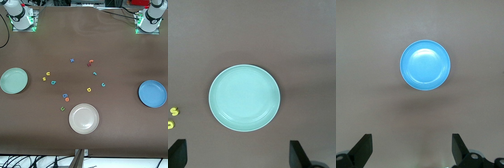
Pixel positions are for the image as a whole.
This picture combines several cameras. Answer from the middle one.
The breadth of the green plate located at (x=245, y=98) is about 19.9 centimeters.
